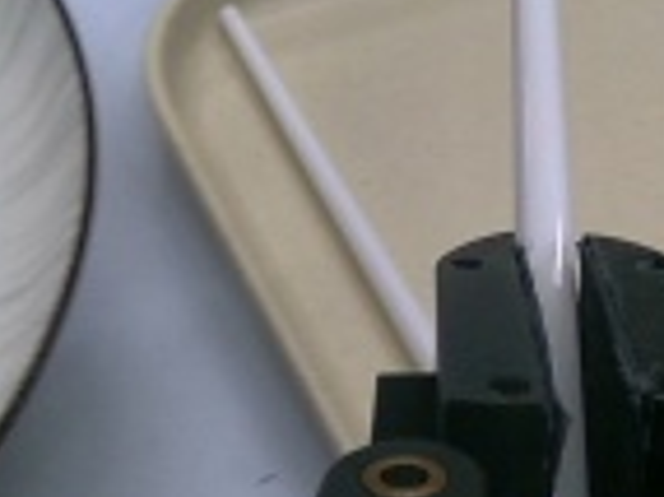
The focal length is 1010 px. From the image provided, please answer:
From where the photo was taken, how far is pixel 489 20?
0.216 metres

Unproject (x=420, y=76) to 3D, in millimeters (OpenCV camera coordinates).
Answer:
(19, -35, 206)

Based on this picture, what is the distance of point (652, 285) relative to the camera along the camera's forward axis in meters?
0.092

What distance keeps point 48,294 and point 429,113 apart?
8.8 cm

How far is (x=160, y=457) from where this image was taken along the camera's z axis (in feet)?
0.528

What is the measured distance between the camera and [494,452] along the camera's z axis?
3.03 inches

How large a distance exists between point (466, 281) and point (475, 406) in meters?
0.022

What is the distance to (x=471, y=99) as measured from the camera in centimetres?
20.3

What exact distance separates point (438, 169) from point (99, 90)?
0.066m

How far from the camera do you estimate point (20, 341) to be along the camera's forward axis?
0.480 ft

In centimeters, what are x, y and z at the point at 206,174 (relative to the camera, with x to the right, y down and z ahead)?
(-2.0, -1.2, 17.5)

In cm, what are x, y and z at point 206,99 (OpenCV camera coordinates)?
(-2.3, -2.8, 19.6)

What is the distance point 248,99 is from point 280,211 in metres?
0.026

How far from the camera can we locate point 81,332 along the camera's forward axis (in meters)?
0.172

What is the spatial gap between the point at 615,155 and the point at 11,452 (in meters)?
0.124

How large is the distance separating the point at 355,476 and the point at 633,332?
0.028m

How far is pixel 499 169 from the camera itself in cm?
19.5

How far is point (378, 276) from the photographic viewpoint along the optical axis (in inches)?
6.91
